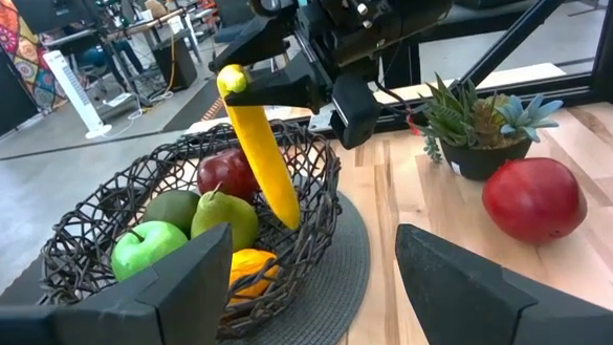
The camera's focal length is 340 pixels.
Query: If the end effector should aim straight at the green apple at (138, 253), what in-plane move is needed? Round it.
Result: left by 16 centimeters, down by 13 centimeters
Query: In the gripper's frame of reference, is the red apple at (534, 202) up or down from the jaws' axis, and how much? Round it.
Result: down by 6 centimeters
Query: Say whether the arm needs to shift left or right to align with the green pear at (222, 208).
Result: left
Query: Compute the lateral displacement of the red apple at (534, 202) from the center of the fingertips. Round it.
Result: right by 21 centimeters
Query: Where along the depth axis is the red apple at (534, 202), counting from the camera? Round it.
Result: about 29 centimeters
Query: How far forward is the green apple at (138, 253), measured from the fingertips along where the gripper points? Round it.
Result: about 19 centimeters
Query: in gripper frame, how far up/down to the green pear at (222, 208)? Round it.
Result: down by 10 centimeters
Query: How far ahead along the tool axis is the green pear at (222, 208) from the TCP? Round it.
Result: about 23 centimeters
